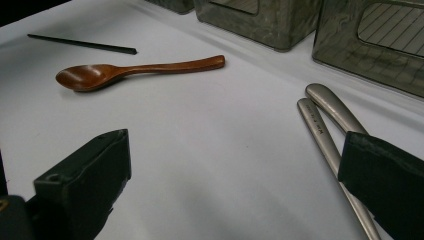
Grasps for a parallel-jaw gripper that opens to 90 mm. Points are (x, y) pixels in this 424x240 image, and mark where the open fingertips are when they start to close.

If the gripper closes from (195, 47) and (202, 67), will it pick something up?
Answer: No

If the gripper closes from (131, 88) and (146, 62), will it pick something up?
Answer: Yes

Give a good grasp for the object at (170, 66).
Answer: [[126, 87], [130, 64]]

